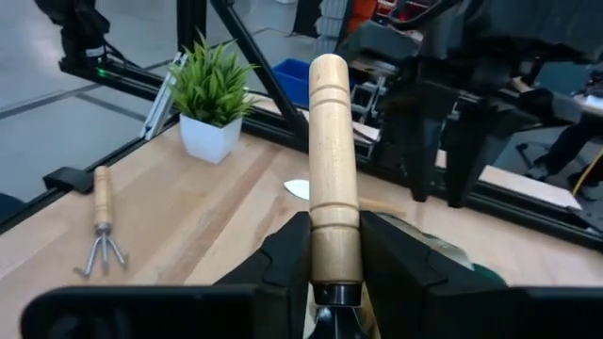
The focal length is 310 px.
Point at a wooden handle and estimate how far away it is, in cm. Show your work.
Location: (334, 192)
Endpoints: (310, 169), (355, 168)
Apparent size = √((355 − 310)² + (169 − 168)²) = 45 px
True size ≈ 1.6 cm
Distance from the camera = focal length × true size ÷ apparent size = 310 × 1.6 ÷ 45 = 11.0 cm
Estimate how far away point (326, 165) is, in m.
0.11
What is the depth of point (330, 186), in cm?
10.4
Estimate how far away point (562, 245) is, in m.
0.47
